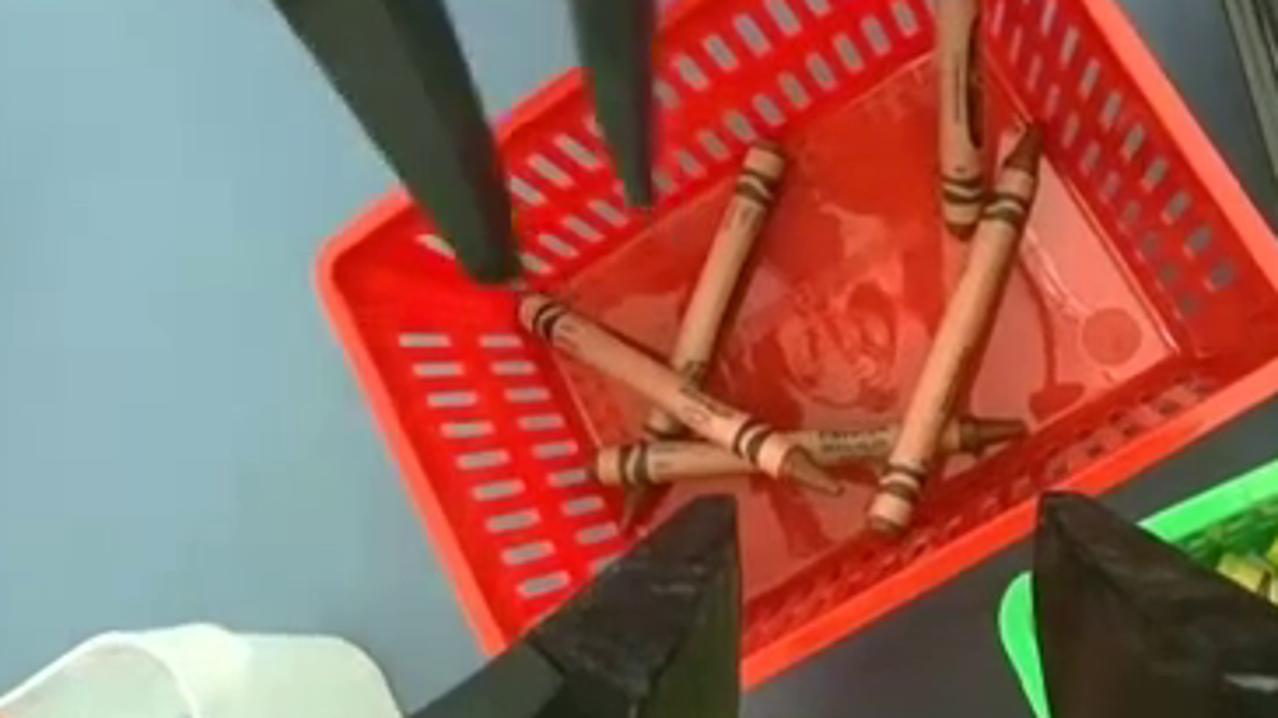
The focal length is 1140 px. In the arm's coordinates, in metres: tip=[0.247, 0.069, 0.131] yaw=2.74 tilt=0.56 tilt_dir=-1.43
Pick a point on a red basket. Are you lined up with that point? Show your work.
Red basket: pixel (1178, 222)
Where the gripper would land: (994, 522)
Error right in the picture ≈ 0.030 m
Error up in the picture ≈ 0.052 m
Picture right, in the arm's axes = (cos(yaw), sin(yaw)) = (cos(2.74), sin(2.74)) = (-0.920, 0.391)
Picture up, in the arm's axes = (-sin(yaw), cos(yaw)) = (-0.391, -0.920)
Move = error right × picture right + error up × picture up = 0.030 × (-0.920, 0.391) + 0.052 × (-0.391, -0.920) = (-0.048, -0.036) m
Goal = tip + move = (0.247, 0.069) + (-0.048, -0.036) = (0.199, 0.033) m
Distance to move = √((-0.048)² + (-0.036)²) = 0.060 m
Lined up (within 0.02 m)? 0.060 ≥ 0.02, so no
